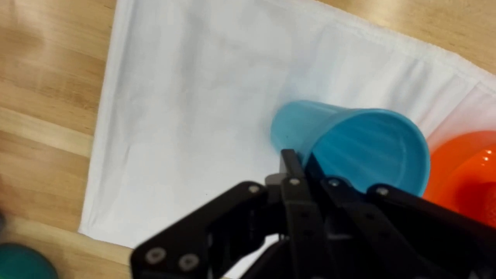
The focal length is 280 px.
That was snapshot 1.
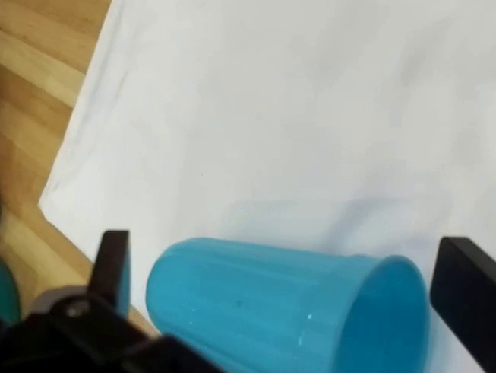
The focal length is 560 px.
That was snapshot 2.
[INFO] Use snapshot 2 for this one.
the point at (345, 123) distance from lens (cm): 28.0
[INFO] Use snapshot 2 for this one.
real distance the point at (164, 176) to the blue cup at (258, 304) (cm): 14.3
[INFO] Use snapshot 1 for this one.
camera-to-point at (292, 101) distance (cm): 26.2
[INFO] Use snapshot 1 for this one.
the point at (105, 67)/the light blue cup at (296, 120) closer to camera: light blue cup at (296, 120)
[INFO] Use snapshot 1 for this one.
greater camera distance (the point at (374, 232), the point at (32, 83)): point at (32, 83)
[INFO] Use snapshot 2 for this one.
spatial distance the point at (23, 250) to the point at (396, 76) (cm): 32.9
